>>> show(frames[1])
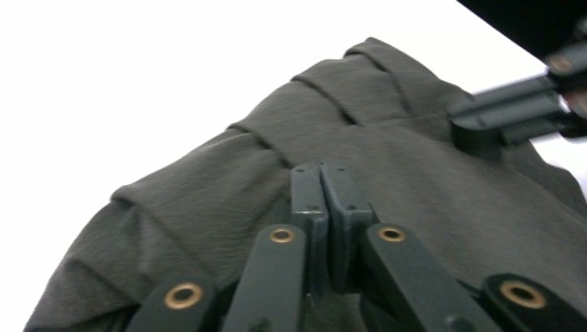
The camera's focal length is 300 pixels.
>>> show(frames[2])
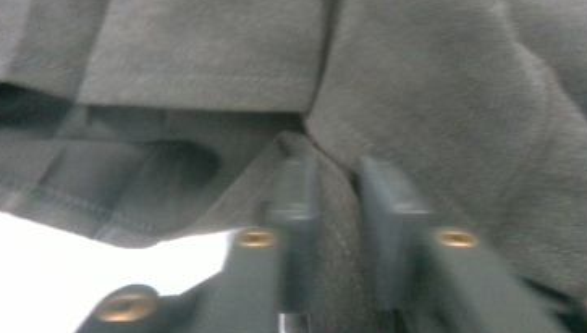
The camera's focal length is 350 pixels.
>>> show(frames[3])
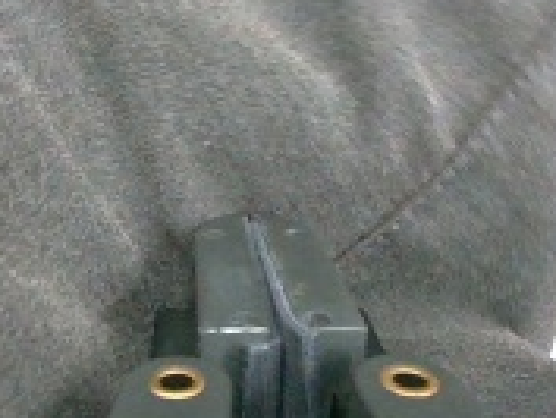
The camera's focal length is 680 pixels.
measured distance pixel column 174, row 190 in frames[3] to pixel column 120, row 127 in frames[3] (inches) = 0.6
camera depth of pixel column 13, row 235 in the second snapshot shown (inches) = 7.3
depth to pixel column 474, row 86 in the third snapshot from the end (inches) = 12.3
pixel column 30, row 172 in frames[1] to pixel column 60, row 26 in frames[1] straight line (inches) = 4.7
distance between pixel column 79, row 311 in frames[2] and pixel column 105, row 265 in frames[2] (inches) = 0.9
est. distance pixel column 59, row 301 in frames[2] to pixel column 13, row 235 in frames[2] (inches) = 1.8
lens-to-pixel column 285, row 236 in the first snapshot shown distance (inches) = 2.8
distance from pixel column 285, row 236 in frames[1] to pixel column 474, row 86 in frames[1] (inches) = 12.8
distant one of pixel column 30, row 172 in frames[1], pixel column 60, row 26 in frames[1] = pixel column 60, row 26 in frames[1]
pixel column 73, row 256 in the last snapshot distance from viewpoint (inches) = 4.2
